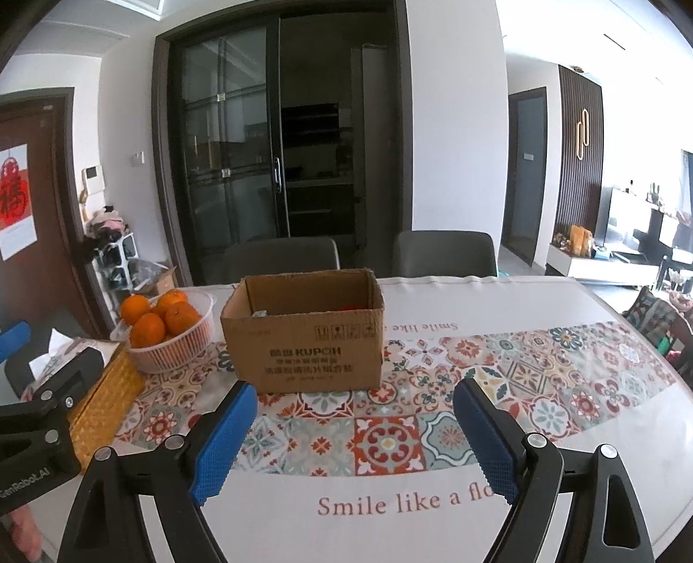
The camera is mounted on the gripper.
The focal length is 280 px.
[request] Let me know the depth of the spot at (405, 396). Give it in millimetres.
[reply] 414 millimeters
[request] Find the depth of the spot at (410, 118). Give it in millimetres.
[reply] 1318 millimeters
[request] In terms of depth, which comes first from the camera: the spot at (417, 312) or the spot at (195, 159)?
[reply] the spot at (417, 312)
